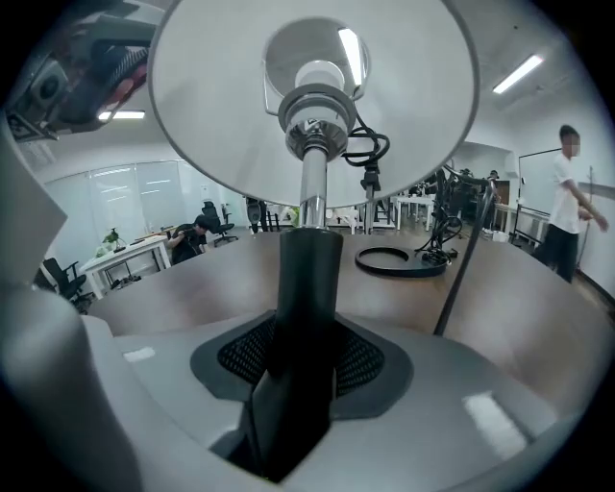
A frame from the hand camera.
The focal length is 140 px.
Please compare the dark stem at pixel (307, 280) and the spot at pixel (258, 293) and say which is nearer to the camera. Reply in plain English.
=> The dark stem at pixel (307, 280) is in front.
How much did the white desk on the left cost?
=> I can't tell the desk's price from a photo.
What is the distance between the camera and the spot at pixel (243, 217) in centimeters? Reply in plain English.
=> Estimated at 418.3 cm.
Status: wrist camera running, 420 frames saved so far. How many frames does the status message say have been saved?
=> The status message says 420 frames have been saved.
how far away is the spot at pixel (282, 282) from the camera in this shot
Report lengths in centimeters. Reply in plain English.
=> Estimated at 8.9 cm.
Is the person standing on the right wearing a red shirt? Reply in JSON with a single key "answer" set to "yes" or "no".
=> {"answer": "no"}
Of the spot at pixel (320, 310) and the spot at pixel (430, 250), which has the smaller depth? Reply in plain English.
=> The closer one is the spot at pixel (320, 310).
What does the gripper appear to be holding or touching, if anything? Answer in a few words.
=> A lamp's dark stem, it appears
